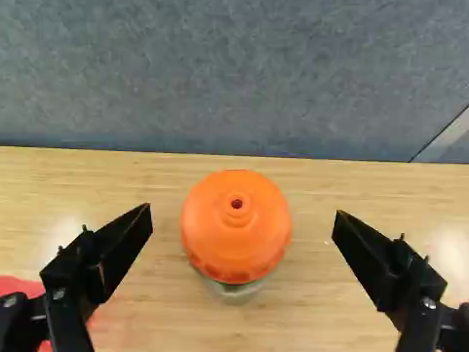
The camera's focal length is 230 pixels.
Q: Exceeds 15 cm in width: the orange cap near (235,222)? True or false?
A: False
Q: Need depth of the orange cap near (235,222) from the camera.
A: 12.6 cm
